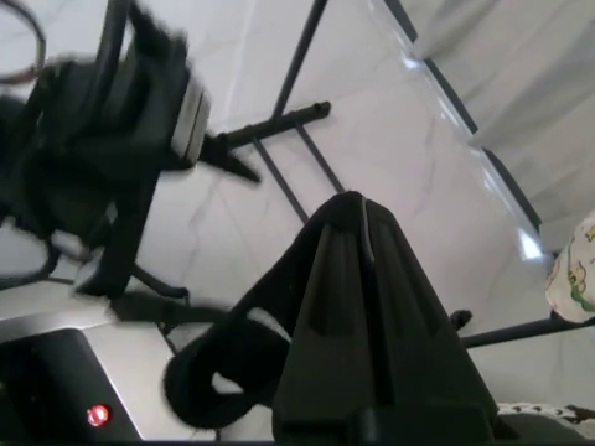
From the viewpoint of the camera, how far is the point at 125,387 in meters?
0.576

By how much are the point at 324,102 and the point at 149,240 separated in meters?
0.628

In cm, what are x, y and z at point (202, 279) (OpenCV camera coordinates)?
(-21.3, 12.7, 92.1)

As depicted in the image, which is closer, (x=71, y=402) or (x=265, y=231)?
(x=71, y=402)

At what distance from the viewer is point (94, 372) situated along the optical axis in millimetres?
572

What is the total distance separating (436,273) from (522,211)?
431 mm

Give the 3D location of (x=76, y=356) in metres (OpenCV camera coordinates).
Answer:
(-0.308, 0.186, 0.575)

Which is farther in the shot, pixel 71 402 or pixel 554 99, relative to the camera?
pixel 554 99

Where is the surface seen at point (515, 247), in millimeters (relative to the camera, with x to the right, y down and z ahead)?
(694, 77, 1231)

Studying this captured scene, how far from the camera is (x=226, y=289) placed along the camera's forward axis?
3.044ft

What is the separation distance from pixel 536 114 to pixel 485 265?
1.613 feet

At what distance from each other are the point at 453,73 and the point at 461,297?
79.1cm

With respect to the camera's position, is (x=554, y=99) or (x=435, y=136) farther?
(x=435, y=136)

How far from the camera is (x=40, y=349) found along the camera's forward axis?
57.0 cm

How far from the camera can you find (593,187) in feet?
3.687

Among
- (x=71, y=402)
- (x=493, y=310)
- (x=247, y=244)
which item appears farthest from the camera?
(x=493, y=310)

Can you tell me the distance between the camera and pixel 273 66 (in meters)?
1.226

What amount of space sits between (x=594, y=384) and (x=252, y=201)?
1.137 meters

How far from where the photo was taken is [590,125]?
1.079m

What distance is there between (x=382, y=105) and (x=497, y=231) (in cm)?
54.9

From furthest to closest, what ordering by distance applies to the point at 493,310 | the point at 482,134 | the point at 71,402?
1. the point at 482,134
2. the point at 493,310
3. the point at 71,402

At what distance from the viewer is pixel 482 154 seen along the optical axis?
1.337m

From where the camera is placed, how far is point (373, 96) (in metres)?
1.306
